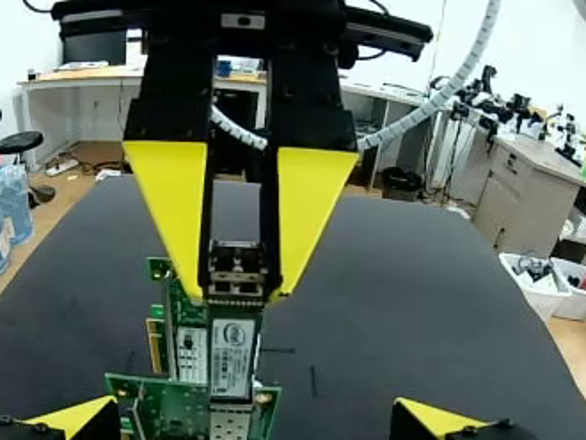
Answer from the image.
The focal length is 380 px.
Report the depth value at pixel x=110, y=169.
~98.4 inches.
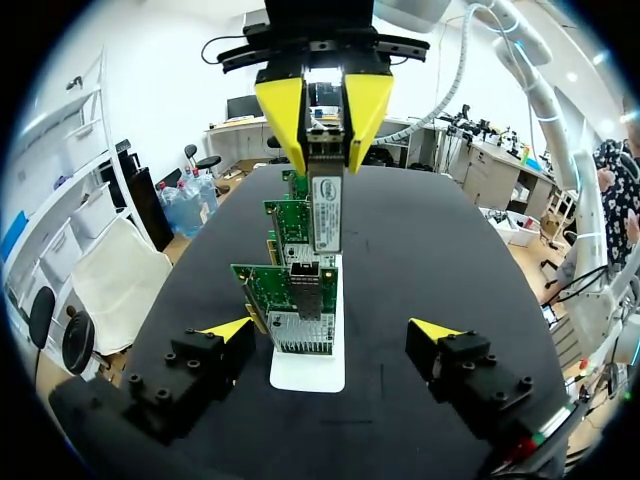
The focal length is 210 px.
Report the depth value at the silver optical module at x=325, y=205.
~3.3 inches.
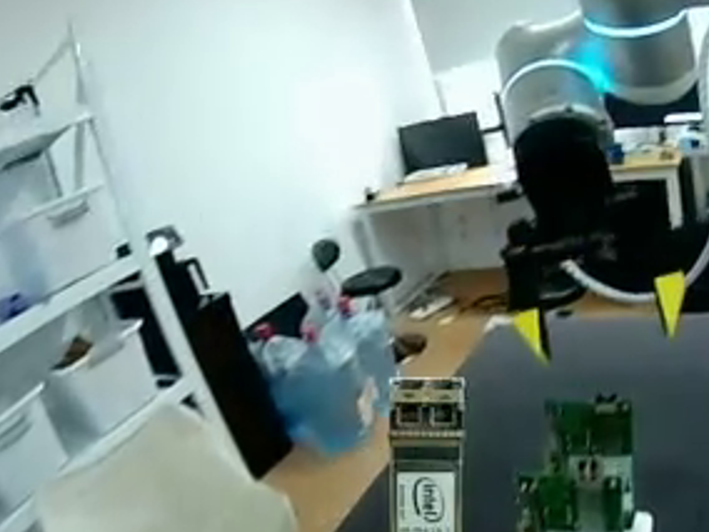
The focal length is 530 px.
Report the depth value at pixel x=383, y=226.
~130.0 inches.
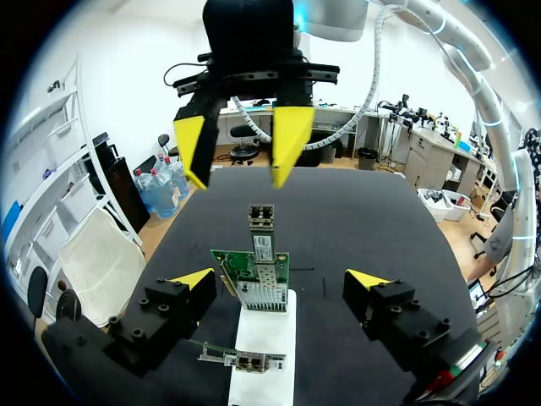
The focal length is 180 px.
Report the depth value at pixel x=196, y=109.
~4.1 inches.
